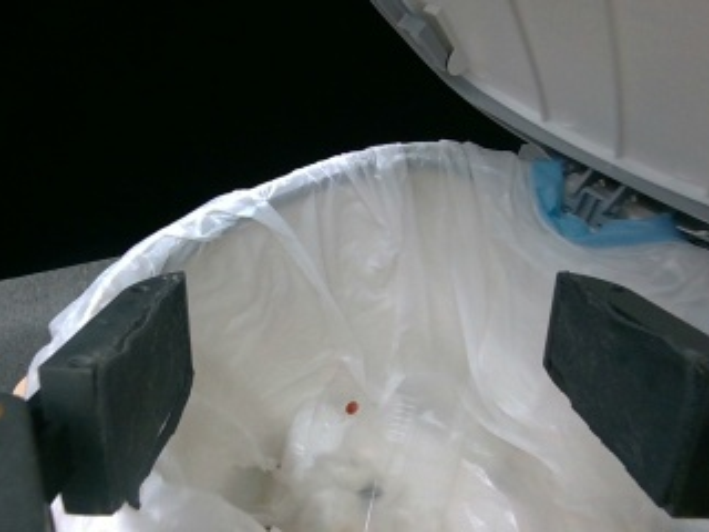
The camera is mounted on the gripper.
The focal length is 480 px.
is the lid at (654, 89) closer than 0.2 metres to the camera Yes
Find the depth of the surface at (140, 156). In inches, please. Somewhere near 37.5 inches.
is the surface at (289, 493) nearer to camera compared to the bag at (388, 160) No
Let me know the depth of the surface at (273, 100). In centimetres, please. Its depth is about 91.3 centimetres.
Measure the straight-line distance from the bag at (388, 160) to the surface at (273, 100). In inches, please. 29.6 inches
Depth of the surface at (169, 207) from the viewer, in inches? Estimated at 41.5 inches.
